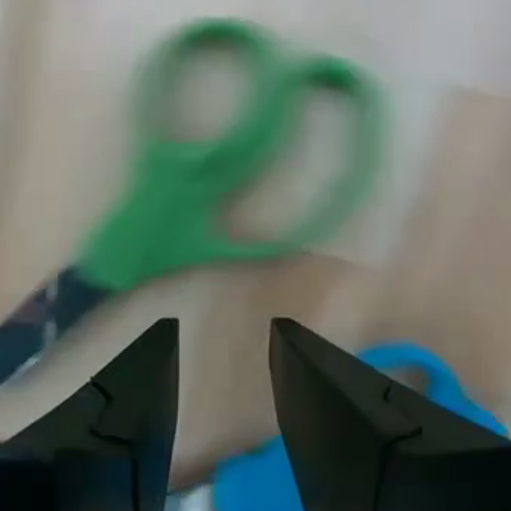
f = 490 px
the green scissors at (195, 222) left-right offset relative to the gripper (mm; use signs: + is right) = -7
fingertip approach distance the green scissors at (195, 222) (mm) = 17
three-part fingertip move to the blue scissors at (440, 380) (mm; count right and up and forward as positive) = +55, -18, +9
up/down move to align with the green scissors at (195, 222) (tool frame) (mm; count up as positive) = +21
